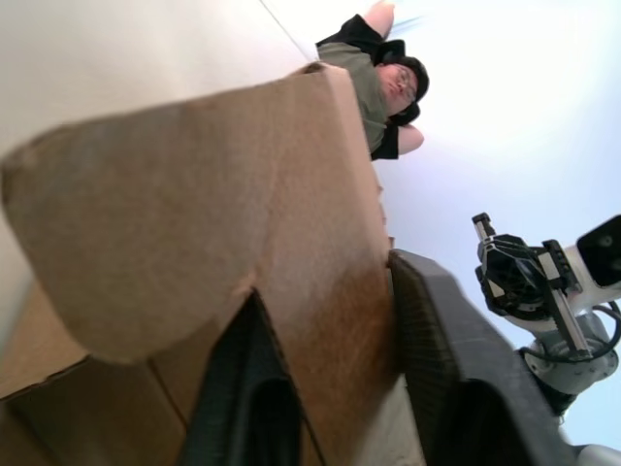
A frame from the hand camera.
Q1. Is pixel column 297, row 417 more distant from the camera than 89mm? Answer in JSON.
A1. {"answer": false}

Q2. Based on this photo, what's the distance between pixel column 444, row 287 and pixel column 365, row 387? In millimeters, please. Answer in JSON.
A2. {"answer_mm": 25}

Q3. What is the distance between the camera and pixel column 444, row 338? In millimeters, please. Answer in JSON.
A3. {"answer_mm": 60}

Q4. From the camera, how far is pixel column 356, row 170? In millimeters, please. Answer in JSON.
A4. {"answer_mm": 80}

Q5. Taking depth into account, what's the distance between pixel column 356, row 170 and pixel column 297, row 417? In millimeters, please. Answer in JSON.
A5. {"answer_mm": 48}

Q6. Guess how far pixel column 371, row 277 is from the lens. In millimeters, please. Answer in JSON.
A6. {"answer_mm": 77}

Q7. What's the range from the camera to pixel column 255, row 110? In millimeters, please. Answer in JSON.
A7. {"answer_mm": 61}

